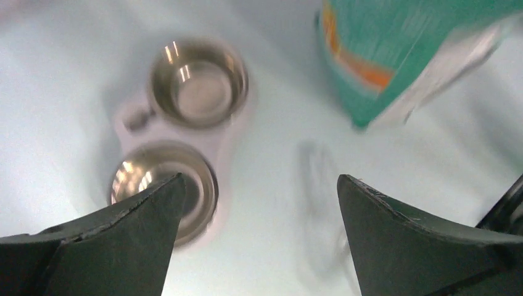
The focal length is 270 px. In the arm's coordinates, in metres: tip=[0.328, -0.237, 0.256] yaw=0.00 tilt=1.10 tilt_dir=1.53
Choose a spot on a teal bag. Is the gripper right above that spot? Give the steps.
Teal bag: pixel (404, 45)
Where the gripper would land: (249, 195)
Error right in the picture ≈ 0.129 m
Error up in the picture ≈ 0.121 m
Picture right, in the arm's axes = (cos(yaw), sin(yaw)) = (cos(0.00), sin(0.00)) = (1.000, 0.000)
Picture up, in the arm's axes = (-sin(yaw), cos(yaw)) = (0.000, 1.000)
Move = error right × picture right + error up × picture up = 0.129 × (1.000, 0.000) + 0.121 × (0.000, 1.000) = (0.129, 0.121) m
Goal = tip + move = (0.328, -0.237) + (0.129, 0.121) = (0.457, -0.116) m
Distance to move = √(0.129² + 0.121²) = 0.177 m
Lined up (within 0.02 m)? 0.177 ≥ 0.02, so no
